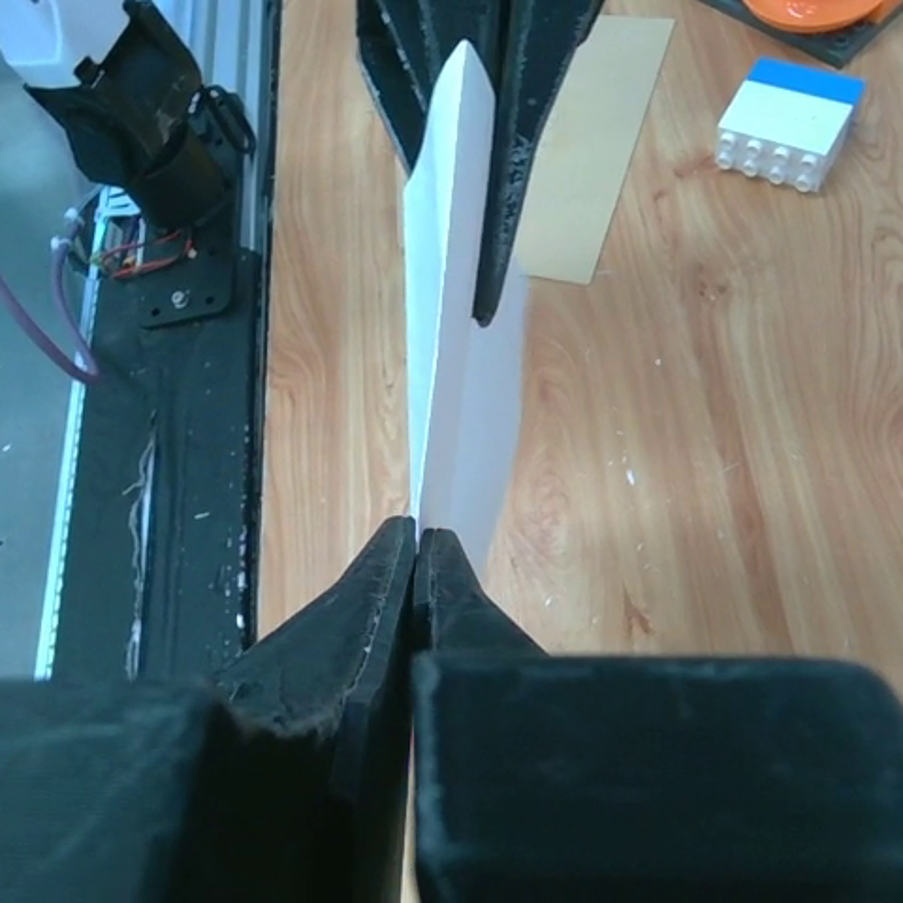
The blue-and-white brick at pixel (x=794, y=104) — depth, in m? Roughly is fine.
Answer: 0.46
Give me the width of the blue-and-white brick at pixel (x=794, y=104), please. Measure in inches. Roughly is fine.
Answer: 3
